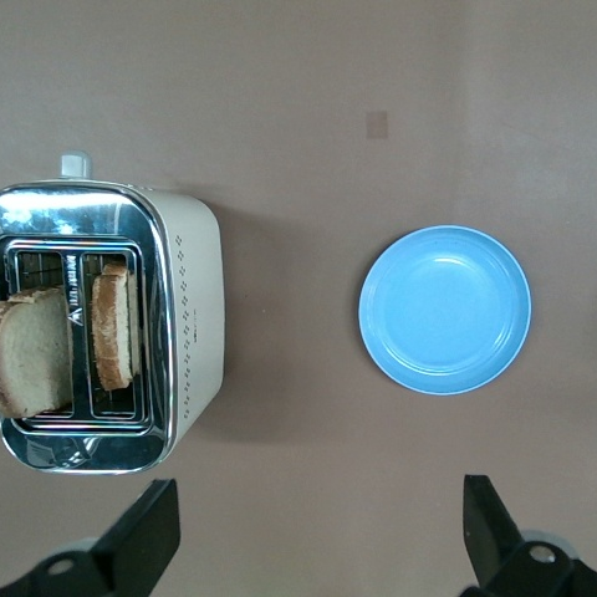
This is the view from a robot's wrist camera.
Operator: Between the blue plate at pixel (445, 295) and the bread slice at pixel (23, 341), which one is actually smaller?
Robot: the bread slice
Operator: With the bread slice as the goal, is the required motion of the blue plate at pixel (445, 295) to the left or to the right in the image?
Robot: left
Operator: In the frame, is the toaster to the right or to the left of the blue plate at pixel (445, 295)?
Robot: left
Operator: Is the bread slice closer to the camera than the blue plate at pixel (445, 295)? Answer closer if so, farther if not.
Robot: closer
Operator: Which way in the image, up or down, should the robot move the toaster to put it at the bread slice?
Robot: down
